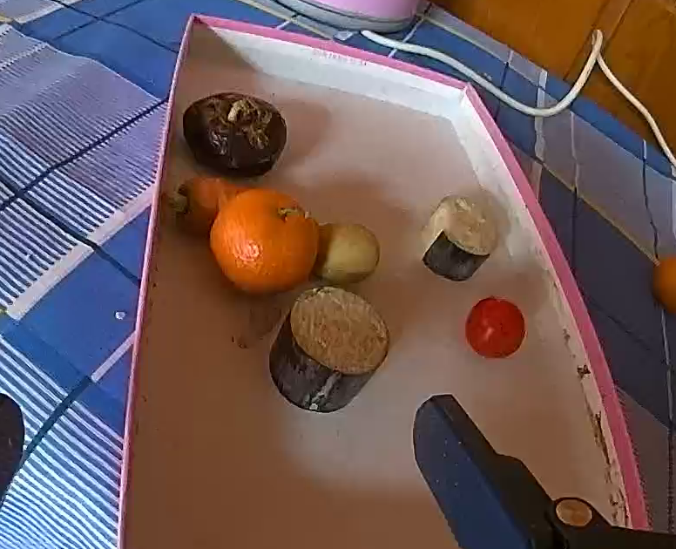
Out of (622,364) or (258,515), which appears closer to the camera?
(258,515)

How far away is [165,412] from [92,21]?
0.880 feet

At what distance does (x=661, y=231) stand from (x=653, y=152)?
0.126m

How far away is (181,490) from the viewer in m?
0.144

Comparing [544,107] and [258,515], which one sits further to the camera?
[544,107]

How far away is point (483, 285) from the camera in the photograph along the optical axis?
25.2 cm

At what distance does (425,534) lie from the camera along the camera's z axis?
165 mm

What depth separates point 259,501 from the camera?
0.152m

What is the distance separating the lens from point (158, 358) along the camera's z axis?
0.549 ft

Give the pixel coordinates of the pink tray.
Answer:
(158,254)

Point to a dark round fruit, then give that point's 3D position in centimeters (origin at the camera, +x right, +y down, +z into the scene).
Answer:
(233, 133), at (-4.4, -6.0, 22.1)

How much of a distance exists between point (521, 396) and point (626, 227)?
0.230 meters

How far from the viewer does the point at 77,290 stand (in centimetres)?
17.0

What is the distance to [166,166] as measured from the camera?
0.645 ft

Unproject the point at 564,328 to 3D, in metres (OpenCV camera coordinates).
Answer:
(0.106, 0.025, 0.232)

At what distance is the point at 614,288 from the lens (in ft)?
1.031

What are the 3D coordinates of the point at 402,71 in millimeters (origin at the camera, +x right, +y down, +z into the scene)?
(44, -124, 316)

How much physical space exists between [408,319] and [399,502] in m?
0.078

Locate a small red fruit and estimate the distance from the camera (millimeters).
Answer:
(494, 327), 209 millimeters

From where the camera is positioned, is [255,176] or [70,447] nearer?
[70,447]
